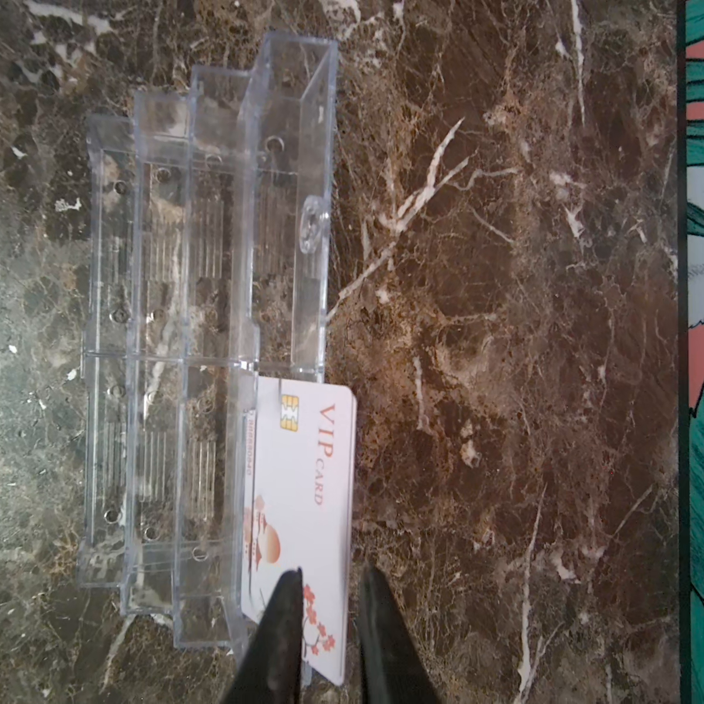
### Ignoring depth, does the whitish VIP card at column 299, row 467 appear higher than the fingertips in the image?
Yes.

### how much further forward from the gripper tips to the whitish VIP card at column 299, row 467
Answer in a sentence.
The approach-axis offset between the TCP and the whitish VIP card at column 299, row 467 is 0.043 metres.

